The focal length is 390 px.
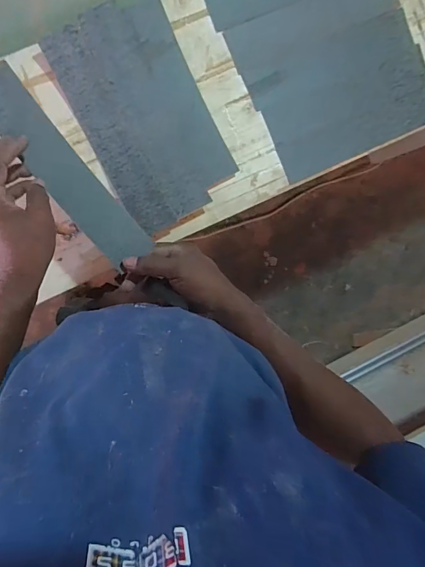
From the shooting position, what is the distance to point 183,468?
238 millimetres

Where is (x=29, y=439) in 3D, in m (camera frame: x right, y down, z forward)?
(-0.122, 0.103, 0.244)

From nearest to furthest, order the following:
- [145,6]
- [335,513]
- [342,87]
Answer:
[335,513] → [145,6] → [342,87]

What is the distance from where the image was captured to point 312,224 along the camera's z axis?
1.545 meters

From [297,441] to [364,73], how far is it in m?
0.550

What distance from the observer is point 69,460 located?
23.1cm

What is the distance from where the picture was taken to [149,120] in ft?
1.763

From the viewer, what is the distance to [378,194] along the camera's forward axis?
1560mm

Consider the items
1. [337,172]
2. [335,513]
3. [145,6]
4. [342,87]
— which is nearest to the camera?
[335,513]

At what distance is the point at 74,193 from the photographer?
17.27 inches

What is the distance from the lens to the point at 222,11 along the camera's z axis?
1.825 feet

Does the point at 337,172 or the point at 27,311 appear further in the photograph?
the point at 337,172

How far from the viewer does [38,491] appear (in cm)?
20.3

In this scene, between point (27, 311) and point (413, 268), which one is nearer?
point (27, 311)

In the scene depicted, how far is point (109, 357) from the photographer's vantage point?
1.063ft

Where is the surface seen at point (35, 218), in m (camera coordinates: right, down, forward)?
(-0.179, -0.064, 0.372)

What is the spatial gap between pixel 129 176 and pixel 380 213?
1295mm

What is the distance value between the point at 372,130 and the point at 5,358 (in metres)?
0.588

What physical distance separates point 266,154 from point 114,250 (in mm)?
269

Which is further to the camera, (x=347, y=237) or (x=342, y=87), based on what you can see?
(x=347, y=237)

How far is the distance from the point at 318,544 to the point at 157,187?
17.43 inches

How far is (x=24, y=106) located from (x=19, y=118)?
0.58 inches

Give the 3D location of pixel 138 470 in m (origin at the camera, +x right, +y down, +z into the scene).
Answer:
(-0.047, 0.114, 0.234)
